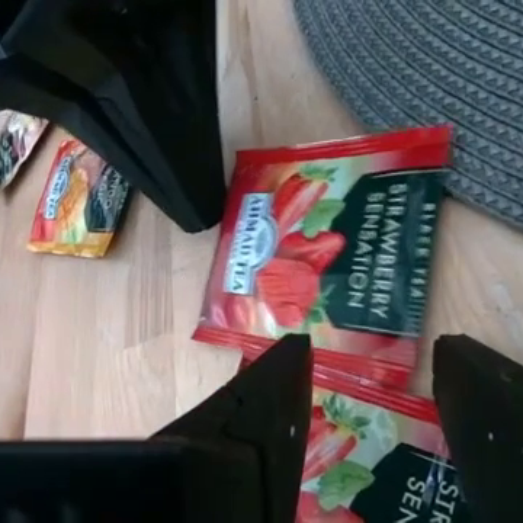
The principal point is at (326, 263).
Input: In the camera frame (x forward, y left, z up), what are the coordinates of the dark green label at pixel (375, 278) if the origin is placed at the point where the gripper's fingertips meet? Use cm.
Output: (1.3, -0.2, 1.4)
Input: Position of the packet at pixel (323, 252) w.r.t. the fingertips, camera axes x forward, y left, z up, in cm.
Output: (2.5, 1.2, 2.2)
